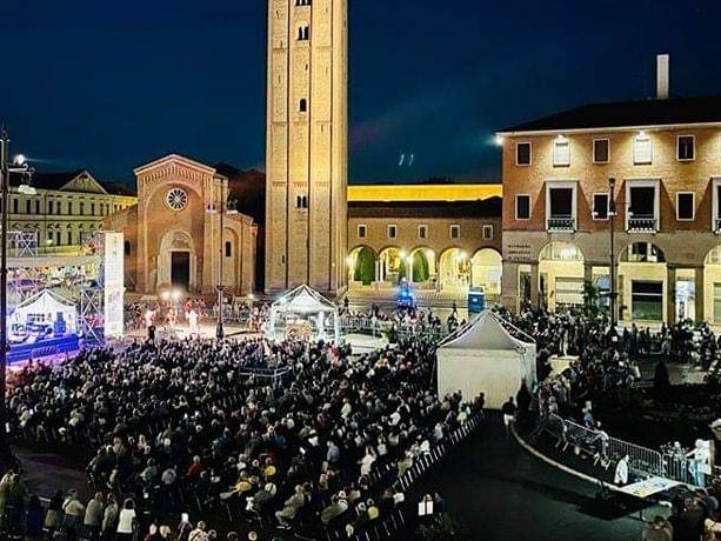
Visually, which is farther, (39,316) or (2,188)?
(39,316)

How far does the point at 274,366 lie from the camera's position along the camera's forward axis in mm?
28297

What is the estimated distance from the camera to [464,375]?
24.5 m

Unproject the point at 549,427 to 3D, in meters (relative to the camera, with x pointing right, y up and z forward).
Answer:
(4.55, -3.78, 21.63)

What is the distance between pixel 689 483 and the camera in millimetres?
17430

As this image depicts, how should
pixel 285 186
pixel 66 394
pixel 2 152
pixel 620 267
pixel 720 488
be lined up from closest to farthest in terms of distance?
pixel 720 488 → pixel 2 152 → pixel 66 394 → pixel 620 267 → pixel 285 186

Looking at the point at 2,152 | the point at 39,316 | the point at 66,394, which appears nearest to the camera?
the point at 2,152

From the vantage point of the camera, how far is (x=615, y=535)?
15.3m

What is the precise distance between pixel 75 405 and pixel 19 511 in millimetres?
7079

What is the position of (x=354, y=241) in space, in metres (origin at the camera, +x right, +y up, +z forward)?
(-0.47, 2.18, 65.57)

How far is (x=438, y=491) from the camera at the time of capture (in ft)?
57.5

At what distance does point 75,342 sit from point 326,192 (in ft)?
78.1

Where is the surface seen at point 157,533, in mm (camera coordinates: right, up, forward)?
(-2883, -3718, 12276)

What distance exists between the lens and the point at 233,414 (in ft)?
65.3

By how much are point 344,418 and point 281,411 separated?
5.79ft

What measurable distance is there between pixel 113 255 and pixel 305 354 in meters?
12.6

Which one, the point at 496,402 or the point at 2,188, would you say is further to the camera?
the point at 496,402

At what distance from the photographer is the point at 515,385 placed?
24.5m

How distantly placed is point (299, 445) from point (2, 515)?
5982mm

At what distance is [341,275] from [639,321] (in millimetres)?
20150

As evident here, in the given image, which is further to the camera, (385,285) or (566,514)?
(385,285)

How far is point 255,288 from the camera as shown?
59.9 metres

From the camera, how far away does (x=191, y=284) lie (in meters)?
57.7
